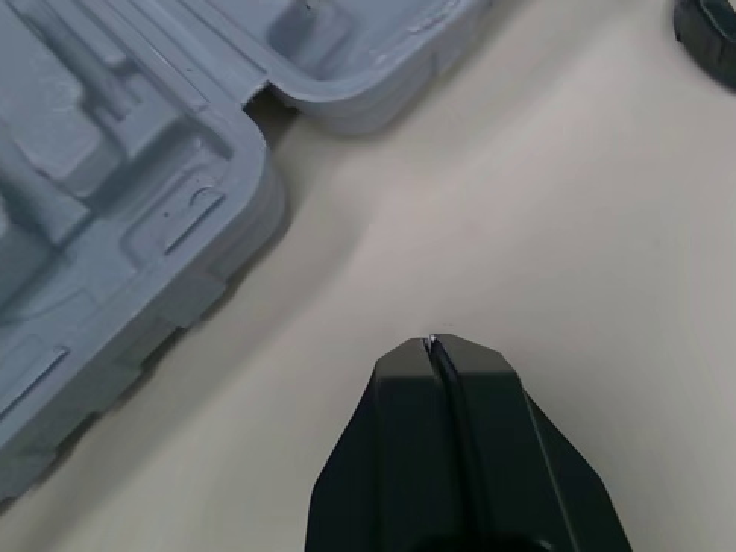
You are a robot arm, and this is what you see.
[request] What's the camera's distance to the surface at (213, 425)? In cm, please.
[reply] 12.3 centimeters
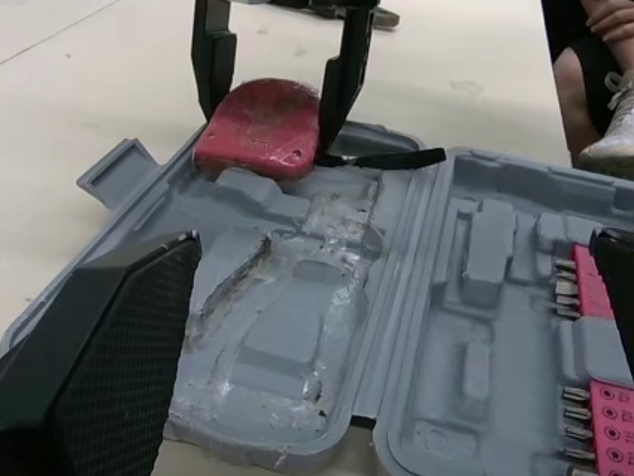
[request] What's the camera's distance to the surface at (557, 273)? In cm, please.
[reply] 25.1 centimeters
